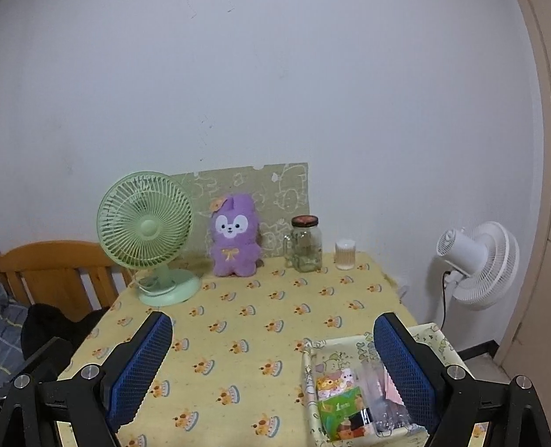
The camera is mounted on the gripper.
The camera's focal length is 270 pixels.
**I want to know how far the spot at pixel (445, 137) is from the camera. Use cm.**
It's about 74 centimeters away.

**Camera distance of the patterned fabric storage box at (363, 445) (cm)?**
The camera is 17 centimeters from the patterned fabric storage box at (363, 445).

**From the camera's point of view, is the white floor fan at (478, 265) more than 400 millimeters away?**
Yep

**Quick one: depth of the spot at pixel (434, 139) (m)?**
The camera is 0.74 meters from the spot at pixel (434, 139).

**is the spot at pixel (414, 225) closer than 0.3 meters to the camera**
Nope

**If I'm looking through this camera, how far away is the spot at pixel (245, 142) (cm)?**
Somewhere near 74 centimeters.

